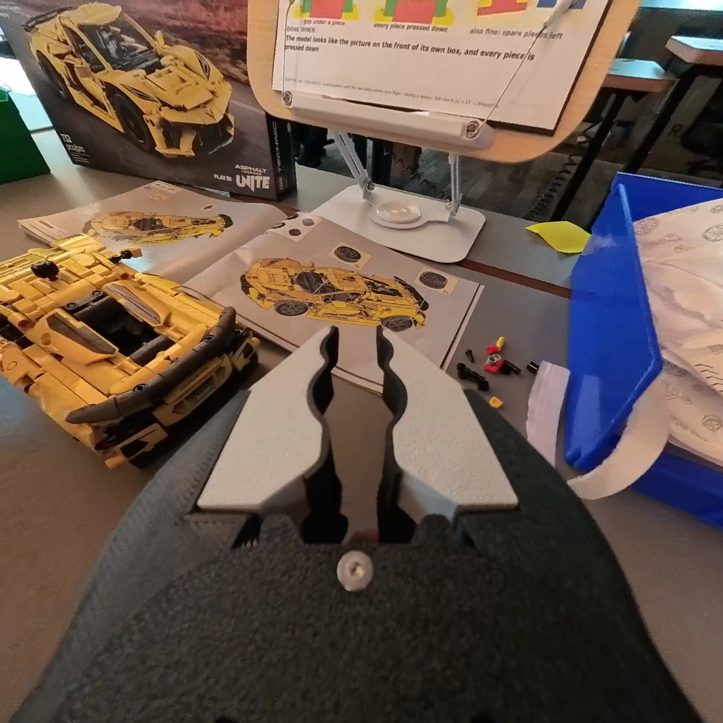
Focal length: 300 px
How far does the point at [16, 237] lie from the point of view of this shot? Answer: It's 370 millimetres away.
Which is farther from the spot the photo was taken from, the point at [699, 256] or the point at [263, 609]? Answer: The point at [699, 256] is further away.
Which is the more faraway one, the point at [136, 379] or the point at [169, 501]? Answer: Looks like the point at [136, 379].
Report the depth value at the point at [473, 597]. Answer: Somewhere near 46 millimetres.
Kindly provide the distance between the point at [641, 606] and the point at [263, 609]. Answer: About 217 millimetres.
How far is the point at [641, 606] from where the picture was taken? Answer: That's 159 millimetres.
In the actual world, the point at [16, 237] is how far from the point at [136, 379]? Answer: Approximately 381 millimetres.
